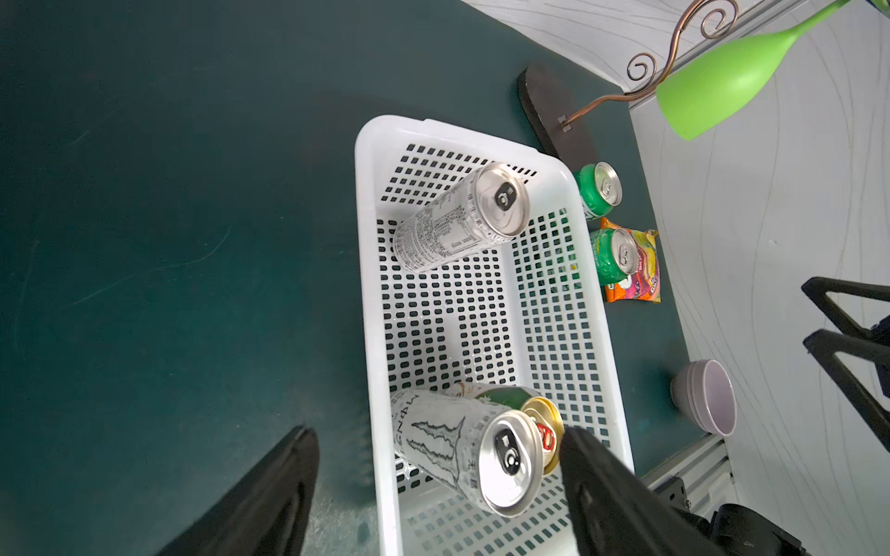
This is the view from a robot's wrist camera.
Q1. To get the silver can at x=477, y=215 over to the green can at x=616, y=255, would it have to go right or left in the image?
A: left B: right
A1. B

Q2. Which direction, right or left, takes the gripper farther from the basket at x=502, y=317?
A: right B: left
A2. B

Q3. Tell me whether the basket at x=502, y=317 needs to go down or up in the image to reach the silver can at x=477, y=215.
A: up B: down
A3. A

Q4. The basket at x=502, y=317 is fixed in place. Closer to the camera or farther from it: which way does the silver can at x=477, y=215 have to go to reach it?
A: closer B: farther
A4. B

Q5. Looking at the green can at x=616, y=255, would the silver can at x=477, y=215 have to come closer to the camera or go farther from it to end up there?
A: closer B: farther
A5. B

